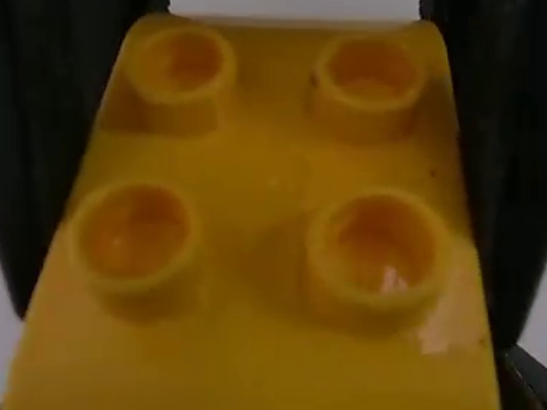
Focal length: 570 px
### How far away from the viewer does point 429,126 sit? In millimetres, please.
49 millimetres

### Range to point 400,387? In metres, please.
0.040 metres

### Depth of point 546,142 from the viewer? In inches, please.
1.6 inches

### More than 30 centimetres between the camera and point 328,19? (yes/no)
No

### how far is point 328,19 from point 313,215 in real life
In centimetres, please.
12.9 centimetres

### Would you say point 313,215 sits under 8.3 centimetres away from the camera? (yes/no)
Yes

